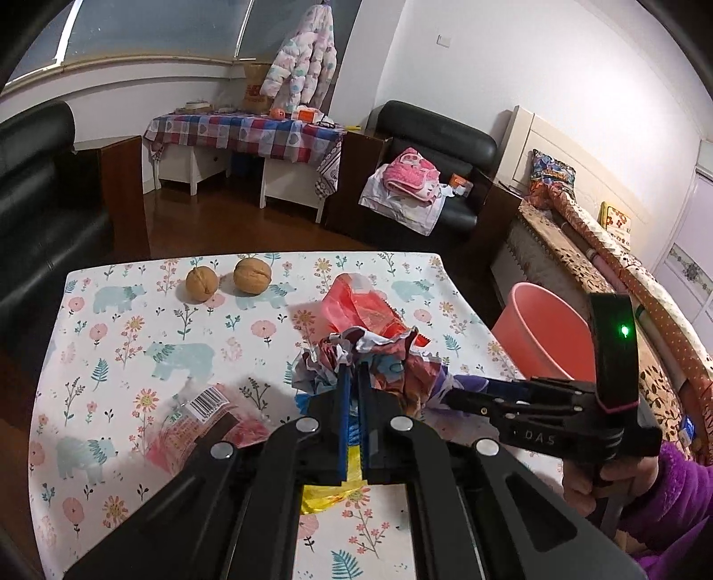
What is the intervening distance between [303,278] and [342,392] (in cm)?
22.4

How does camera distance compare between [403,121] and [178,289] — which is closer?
[178,289]

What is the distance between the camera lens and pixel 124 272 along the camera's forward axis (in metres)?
0.224

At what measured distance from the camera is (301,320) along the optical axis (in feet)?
0.857

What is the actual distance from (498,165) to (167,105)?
2.243 metres

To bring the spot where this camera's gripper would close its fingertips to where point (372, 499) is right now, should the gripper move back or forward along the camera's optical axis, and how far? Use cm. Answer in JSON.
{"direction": "forward", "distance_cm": 2.2}

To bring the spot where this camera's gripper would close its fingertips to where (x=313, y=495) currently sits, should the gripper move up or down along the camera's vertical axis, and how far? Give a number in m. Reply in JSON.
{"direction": "down", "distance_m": 0.085}

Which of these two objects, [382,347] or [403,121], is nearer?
[382,347]

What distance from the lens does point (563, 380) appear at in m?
0.188

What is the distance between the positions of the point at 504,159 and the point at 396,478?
76.93 inches

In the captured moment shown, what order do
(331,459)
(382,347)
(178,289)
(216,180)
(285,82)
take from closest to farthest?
(331,459), (382,347), (178,289), (285,82), (216,180)

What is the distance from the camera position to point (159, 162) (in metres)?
1.303

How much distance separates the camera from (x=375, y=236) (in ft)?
4.499

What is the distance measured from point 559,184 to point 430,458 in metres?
1.932

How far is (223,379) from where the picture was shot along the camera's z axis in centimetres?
19.2

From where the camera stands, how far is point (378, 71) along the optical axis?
1.300 m

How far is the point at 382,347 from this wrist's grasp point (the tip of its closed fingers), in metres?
0.019

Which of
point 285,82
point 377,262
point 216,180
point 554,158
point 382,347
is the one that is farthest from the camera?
point 216,180

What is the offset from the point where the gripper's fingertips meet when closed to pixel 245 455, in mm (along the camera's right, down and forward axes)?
(-32, 10, -63)

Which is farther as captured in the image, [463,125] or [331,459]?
[463,125]

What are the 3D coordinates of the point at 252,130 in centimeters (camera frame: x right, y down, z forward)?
(-51.3, -86.9, 112.5)

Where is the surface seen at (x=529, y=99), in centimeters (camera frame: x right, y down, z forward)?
(121.6, -141.2, 121.0)

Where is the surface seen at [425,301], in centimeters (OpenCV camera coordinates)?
(8.9, -0.2, 33.5)

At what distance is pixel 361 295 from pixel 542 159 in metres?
1.822

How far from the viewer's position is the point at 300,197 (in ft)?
4.603

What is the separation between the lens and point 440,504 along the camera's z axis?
47 millimetres

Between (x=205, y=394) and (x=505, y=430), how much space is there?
0.609 ft
